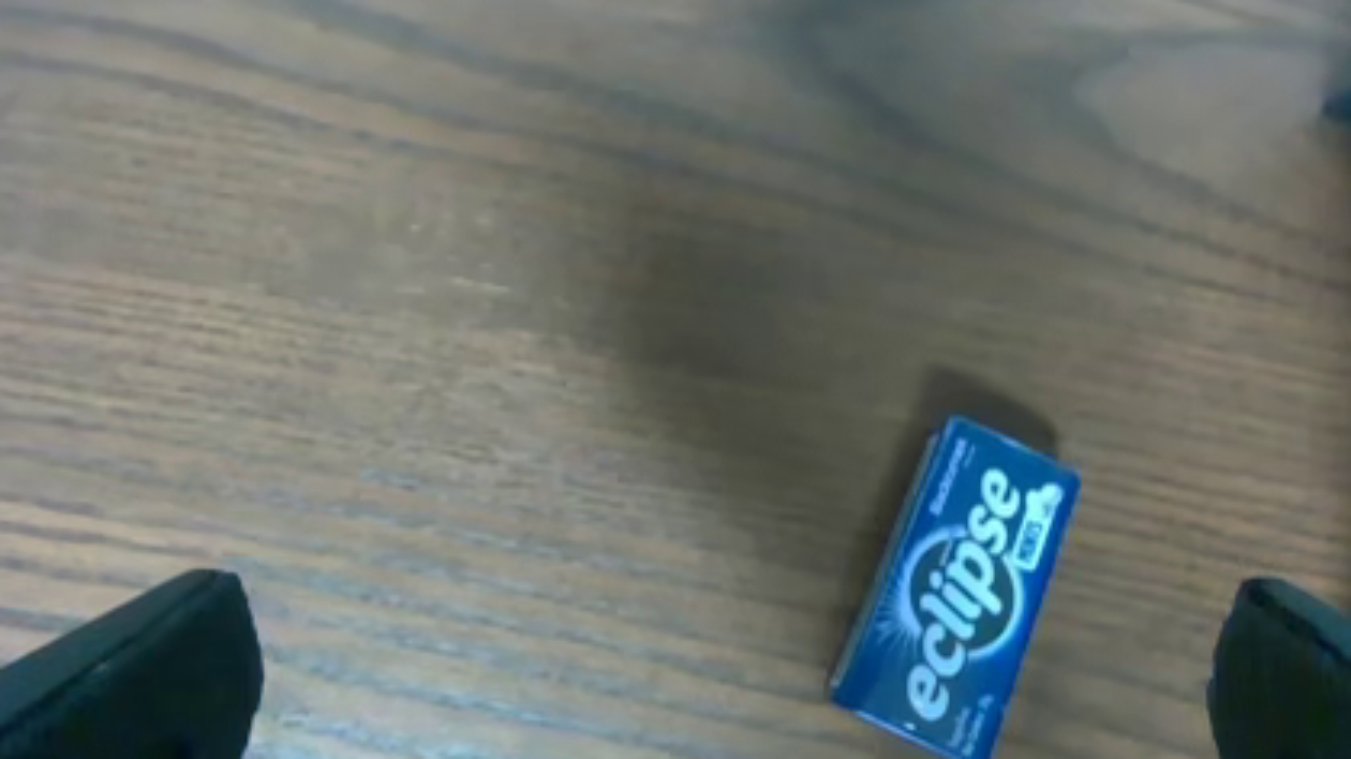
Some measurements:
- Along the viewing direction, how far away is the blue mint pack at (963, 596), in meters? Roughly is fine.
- 0.25 m.
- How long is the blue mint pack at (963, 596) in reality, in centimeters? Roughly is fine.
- 8 cm.
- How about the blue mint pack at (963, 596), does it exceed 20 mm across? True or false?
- True.
